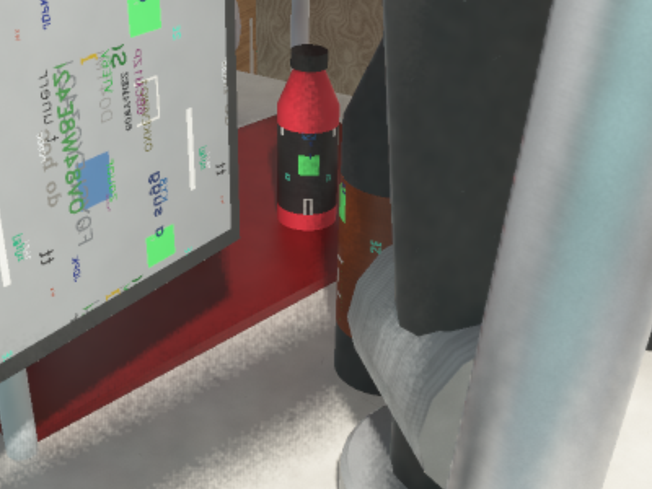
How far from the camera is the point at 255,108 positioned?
1.132 meters

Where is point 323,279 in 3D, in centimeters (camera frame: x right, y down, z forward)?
(-0.2, 2.8, 80.2)

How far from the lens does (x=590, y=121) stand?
0.231 m

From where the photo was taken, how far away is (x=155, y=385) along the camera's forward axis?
691 millimetres

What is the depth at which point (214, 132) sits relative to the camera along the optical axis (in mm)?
579

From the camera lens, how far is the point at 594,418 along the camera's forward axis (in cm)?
26.4

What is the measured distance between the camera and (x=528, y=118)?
25.3 centimetres

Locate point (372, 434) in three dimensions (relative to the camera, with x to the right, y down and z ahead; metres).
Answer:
(0.028, 0.113, 0.596)

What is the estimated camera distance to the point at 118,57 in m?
0.500

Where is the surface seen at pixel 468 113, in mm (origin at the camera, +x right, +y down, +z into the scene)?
(60, -55, 427)

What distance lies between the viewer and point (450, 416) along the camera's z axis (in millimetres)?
480

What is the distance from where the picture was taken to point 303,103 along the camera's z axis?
0.817 m
